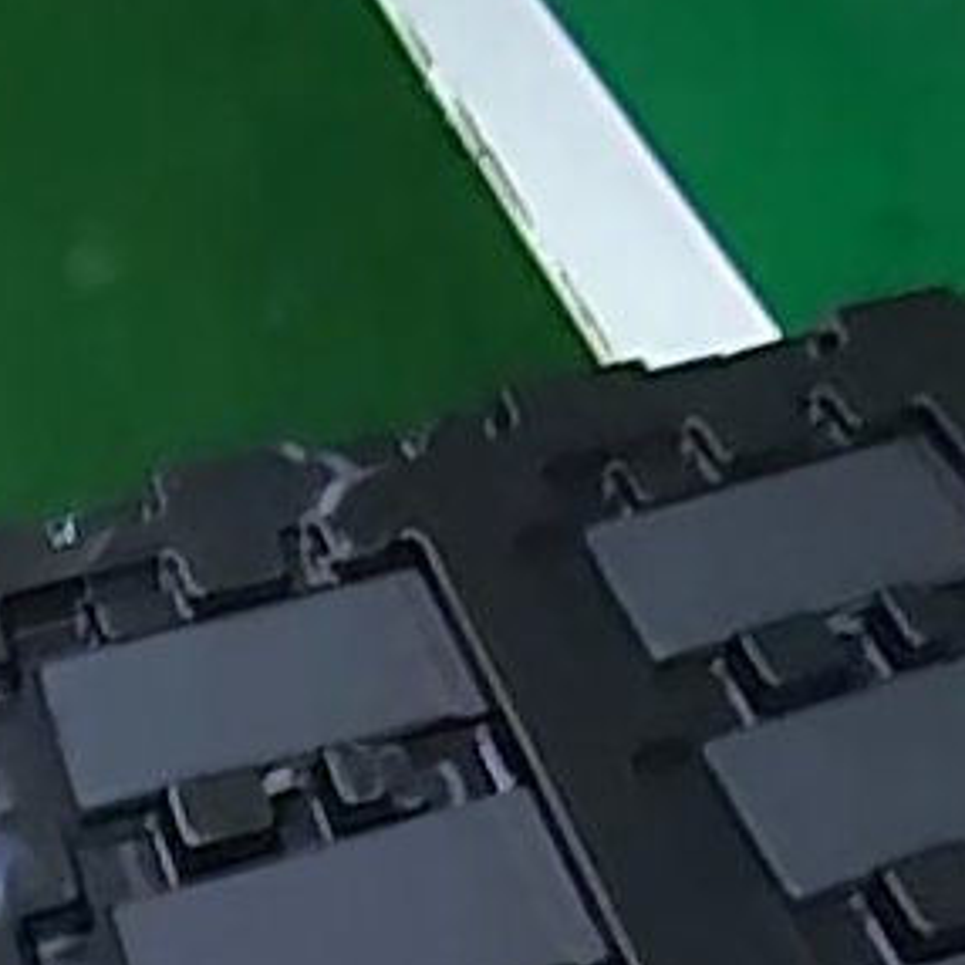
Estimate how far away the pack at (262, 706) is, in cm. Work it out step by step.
Opposite edges: (55, 738), (454, 640)
True size ≈ 7.7 cm
Size in pixels = √((454 - 55)² + (738 - 640)²) = 411 px
Focal length ≈ 2210 px
Depth = focal length · true size / size in pixels = 2210 · 7.7 / 411 = 41.4 cm
